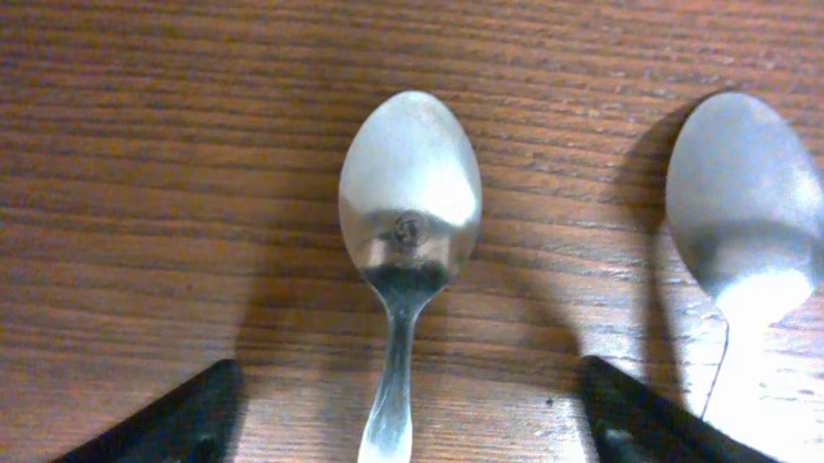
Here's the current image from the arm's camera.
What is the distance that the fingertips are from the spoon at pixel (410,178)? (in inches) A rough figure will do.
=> 2 inches
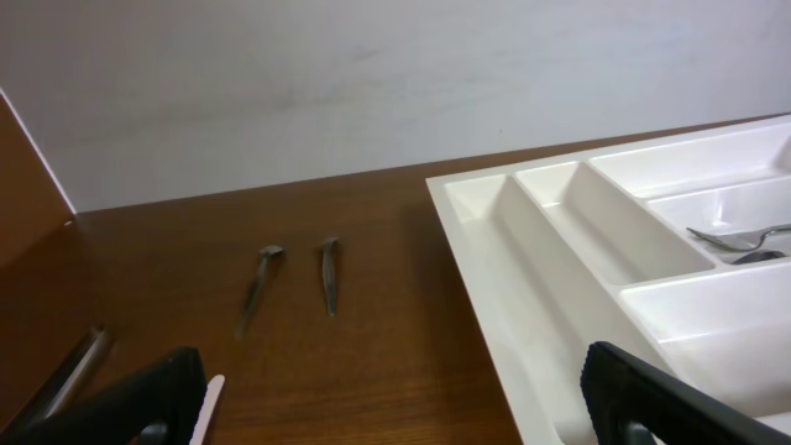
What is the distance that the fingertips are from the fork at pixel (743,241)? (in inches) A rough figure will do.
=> 16 inches
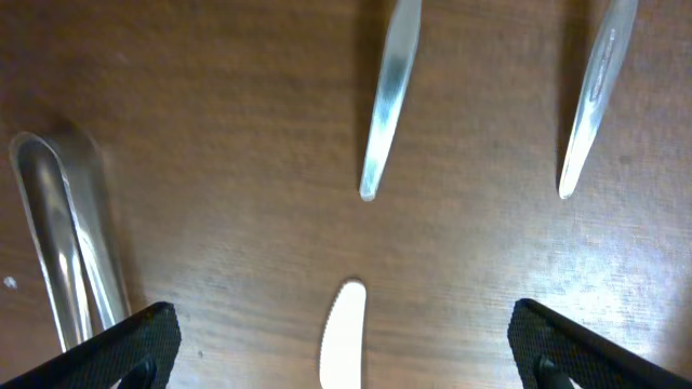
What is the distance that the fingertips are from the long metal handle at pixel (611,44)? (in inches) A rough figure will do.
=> 5 inches
